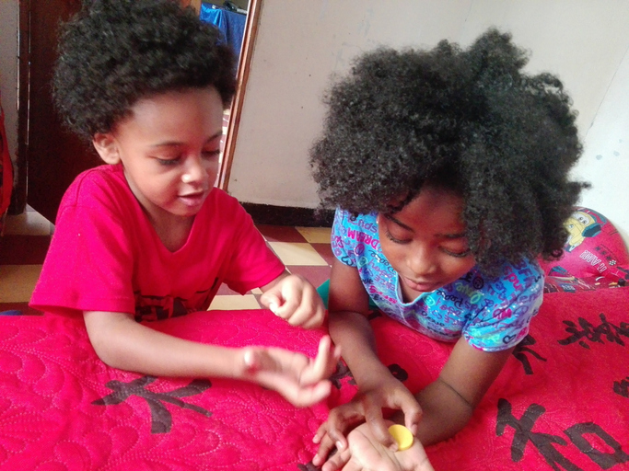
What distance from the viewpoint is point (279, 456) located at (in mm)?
544

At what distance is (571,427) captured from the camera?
0.75 meters

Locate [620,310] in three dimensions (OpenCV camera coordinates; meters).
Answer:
(0.80, 0.20, 1.16)

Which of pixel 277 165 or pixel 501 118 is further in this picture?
pixel 277 165

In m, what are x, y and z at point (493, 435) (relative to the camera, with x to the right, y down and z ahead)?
(0.28, 0.32, 0.70)

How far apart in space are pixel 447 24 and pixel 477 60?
172 centimetres

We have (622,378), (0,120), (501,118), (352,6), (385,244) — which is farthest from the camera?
(352,6)

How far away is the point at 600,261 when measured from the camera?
64.5 inches

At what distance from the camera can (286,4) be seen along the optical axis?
5.94 ft

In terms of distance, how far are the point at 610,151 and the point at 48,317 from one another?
2091mm

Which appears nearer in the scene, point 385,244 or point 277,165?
point 385,244

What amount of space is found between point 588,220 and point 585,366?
110 cm

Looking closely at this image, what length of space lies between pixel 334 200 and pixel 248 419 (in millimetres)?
324

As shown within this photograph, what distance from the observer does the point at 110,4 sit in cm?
63

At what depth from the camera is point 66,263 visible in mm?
606

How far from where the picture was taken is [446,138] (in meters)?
0.57

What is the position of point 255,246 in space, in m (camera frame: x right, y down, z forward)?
(-0.11, 0.02, 0.86)

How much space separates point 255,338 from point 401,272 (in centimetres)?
26

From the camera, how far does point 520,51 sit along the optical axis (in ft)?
2.15

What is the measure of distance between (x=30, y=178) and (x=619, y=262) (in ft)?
7.24

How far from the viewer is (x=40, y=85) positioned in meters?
1.50

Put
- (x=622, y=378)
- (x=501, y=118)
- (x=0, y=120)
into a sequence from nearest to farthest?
(x=501, y=118) < (x=622, y=378) < (x=0, y=120)

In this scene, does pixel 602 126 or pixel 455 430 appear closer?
pixel 455 430
